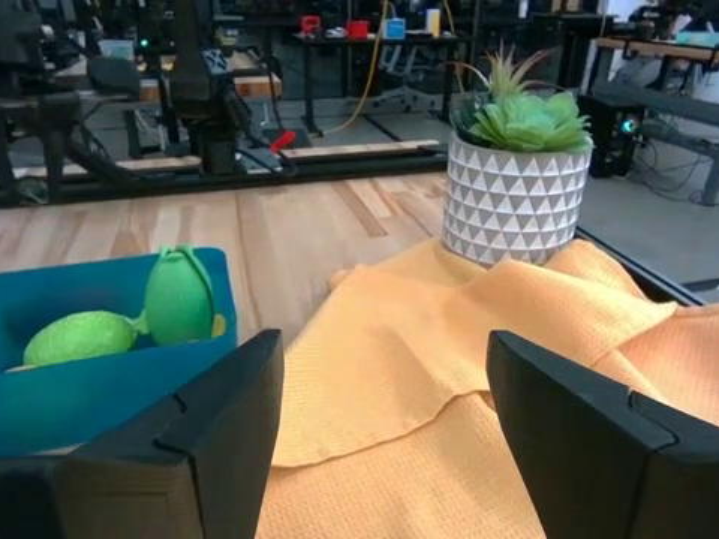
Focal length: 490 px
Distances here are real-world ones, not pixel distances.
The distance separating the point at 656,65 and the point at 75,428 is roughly 4.37 meters.
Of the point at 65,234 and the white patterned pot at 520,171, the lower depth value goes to the white patterned pot at 520,171.
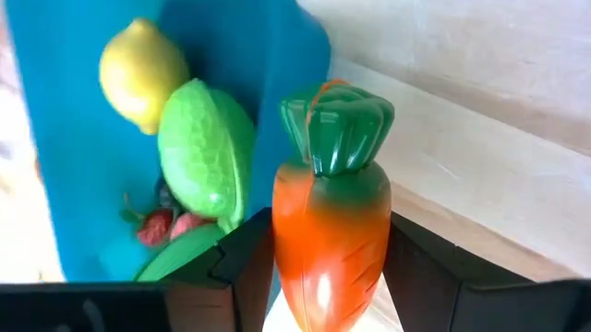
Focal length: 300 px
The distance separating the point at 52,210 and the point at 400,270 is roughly 0.22 meters.
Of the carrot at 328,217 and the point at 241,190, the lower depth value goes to the carrot at 328,217.
